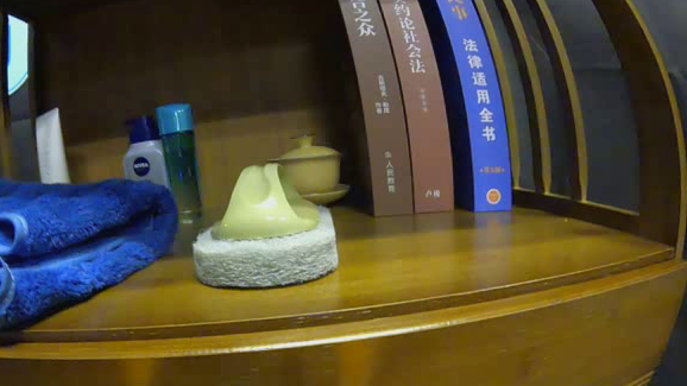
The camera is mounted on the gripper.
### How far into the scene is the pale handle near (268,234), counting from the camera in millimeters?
180mm from the camera.

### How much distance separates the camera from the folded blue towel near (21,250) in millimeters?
The camera is 131mm from the folded blue towel near (21,250).

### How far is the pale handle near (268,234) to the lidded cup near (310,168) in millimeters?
About 207mm apart.

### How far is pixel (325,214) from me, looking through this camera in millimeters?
228mm.

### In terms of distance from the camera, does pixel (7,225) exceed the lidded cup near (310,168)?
no

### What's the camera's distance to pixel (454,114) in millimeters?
The depth is 339mm.

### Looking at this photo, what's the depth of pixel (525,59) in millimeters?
It's 315mm away.

